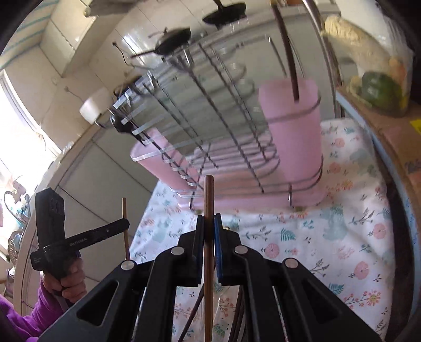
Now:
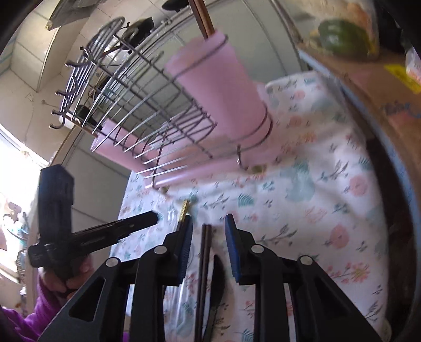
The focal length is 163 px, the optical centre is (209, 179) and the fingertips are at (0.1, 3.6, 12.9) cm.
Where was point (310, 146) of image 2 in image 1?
[346, 193]
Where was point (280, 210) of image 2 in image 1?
[317, 246]
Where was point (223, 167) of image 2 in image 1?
[270, 202]
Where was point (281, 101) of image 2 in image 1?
[323, 145]
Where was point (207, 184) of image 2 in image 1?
[250, 215]
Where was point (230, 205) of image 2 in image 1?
[273, 238]
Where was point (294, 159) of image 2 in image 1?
[332, 203]
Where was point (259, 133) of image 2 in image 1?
[314, 179]
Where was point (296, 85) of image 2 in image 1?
[337, 132]
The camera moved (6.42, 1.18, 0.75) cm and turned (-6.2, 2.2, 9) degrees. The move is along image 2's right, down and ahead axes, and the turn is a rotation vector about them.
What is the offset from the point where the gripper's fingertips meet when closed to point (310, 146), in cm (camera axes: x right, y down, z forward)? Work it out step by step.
Match in image 1: (346, 193)
Lens distortion: too large to triangulate
Depth ≈ 16.8 cm
Right of the camera ≈ 12.3 cm
Down from the camera ≈ -3.9 cm
Offset = (right, down, depth) - fingertips = (12.3, -3.9, 16.8) - (0.1, 3.6, 12.9) = (12.2, -7.5, 3.9) cm
Would the fingertips close on that exact spot? no
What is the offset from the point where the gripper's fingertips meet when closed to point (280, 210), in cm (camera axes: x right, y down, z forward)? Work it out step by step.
Match in image 1: (317, 246)
Lens distortion: too large to triangulate
Depth ≈ 16.7 cm
Right of the camera ≈ 7.9 cm
Down from the camera ≈ 3.5 cm
Offset = (right, down, depth) - fingertips = (7.9, 3.5, 16.7) - (0.1, 3.6, 12.9) = (7.8, -0.1, 3.8) cm
Would the fingertips close on that exact spot? no
